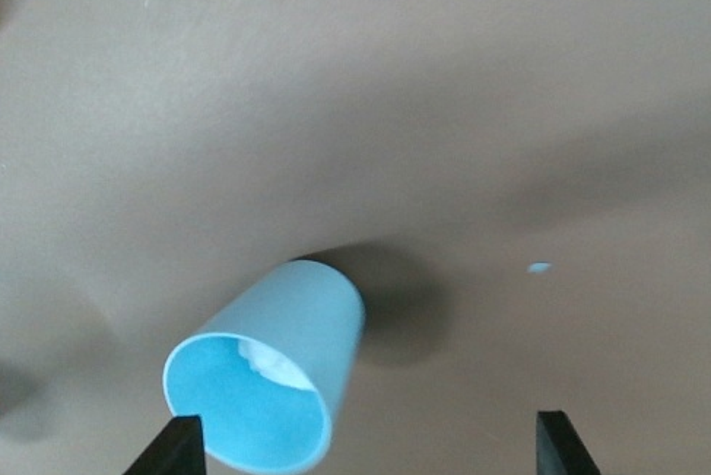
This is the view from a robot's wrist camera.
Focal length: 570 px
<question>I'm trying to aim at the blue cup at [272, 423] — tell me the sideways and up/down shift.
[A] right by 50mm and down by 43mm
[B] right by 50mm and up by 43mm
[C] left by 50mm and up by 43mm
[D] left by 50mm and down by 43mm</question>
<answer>D</answer>
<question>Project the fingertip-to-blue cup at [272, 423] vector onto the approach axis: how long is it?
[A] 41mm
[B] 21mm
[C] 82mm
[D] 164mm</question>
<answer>C</answer>
